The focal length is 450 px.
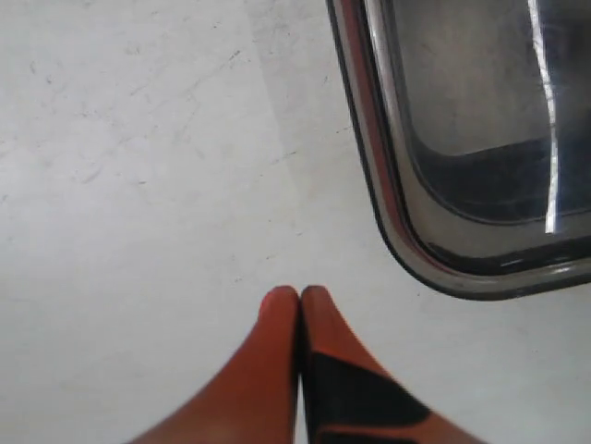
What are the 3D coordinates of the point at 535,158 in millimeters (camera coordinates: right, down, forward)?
(116, -20, 222)

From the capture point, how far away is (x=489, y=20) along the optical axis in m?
0.208

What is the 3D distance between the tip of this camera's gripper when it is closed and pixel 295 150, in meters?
0.118

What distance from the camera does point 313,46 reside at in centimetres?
21.2

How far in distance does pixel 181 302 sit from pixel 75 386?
79 mm

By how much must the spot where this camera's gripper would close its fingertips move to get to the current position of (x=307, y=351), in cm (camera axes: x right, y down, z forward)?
(0.1, -0.1, -2.8)

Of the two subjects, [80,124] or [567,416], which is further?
[567,416]

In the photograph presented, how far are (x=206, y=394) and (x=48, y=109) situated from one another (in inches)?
7.74

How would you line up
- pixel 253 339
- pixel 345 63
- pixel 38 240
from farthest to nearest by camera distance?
pixel 38 240
pixel 345 63
pixel 253 339

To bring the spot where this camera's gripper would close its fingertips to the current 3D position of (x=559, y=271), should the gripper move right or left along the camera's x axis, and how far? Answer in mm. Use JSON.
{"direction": "right", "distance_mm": 93}

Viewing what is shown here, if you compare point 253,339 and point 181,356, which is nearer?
point 253,339

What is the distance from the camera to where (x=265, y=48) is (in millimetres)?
213

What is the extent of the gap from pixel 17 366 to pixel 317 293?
22.3cm

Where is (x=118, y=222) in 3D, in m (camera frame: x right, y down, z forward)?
(-0.089, 0.011, 0.232)

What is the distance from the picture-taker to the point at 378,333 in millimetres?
244

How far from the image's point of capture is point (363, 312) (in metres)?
0.242

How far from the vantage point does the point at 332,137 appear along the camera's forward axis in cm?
22.1

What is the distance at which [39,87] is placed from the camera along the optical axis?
0.218 m

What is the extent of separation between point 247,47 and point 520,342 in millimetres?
206

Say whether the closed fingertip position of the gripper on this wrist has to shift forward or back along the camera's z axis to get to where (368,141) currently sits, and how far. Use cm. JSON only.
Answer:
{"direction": "forward", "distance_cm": 6.7}

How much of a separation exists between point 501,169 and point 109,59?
195 mm

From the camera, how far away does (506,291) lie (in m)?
0.162

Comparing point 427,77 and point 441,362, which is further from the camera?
point 441,362

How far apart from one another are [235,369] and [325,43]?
0.170 meters

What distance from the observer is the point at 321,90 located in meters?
0.216

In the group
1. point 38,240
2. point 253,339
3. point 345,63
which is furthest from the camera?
point 38,240

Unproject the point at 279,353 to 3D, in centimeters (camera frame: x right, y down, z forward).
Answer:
(-0.3, 2.8, 8.4)
